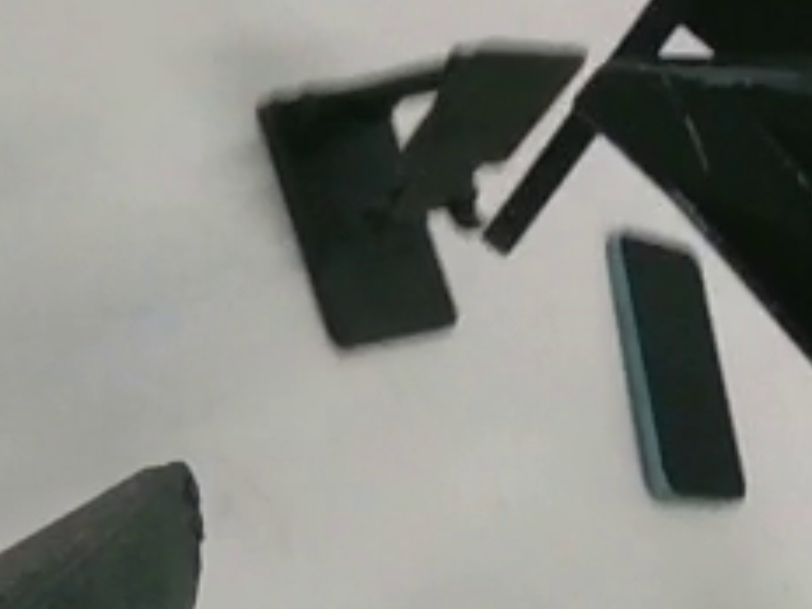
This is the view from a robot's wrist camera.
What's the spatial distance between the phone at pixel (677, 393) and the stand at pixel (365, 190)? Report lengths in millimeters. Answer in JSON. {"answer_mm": 207}
